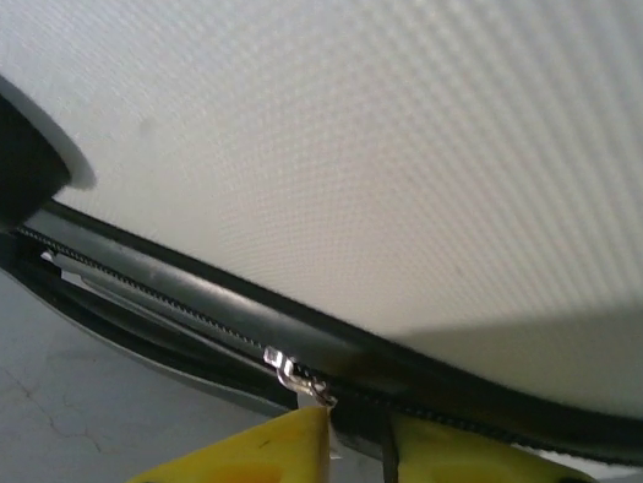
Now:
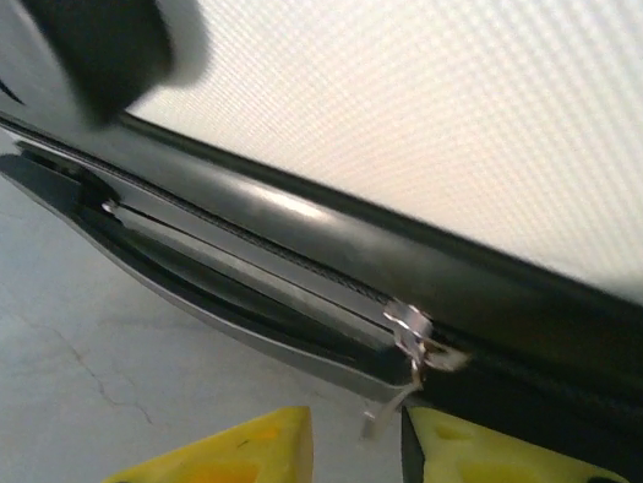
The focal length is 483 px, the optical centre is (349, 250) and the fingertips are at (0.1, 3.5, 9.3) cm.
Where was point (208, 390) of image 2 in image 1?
[153, 418]
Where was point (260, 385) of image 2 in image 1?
[203, 408]
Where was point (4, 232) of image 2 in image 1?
out of view
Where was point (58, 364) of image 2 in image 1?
[8, 401]
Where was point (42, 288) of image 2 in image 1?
out of view
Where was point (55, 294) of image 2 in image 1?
[3, 335]
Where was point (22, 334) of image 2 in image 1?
out of view
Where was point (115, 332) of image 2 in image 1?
[61, 370]
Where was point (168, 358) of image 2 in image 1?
[114, 390]
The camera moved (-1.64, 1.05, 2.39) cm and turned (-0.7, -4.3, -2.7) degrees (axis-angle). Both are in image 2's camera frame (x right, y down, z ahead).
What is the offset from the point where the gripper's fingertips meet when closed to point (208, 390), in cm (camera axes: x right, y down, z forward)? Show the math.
In image 1: (153, 418)
Lens distortion: small, but the shift is too small to rely on once the turn is undone
Depth: about 18.8 cm
Right of the camera = (x - centre x) * depth / focal length = (208 - 349) * 18.8 / 483 = -5.5 cm
Down from the camera = (y - centre y) * depth / focal length = (390 - 250) * 18.8 / 483 = 5.4 cm
From the fingertips = (right, down, depth) - fingertips = (-5.5, 5.4, 18.8) - (0.1, 3.5, 9.3) = (-5.6, 1.9, 9.5) cm
Is that point where the fingertips would close? no
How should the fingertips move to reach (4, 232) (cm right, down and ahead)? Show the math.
In image 1: out of view, so can't triangulate
Depth: about 26.8 cm
Right of the camera: about -19.4 cm
Down from the camera: about -1.0 cm
From the fingertips = (right, down, depth) - fingertips = (-19.4, -1.0, 26.8) - (0.1, 3.5, 9.3) = (-19.5, -4.5, 17.5) cm
Is that point where the fingertips would close? no
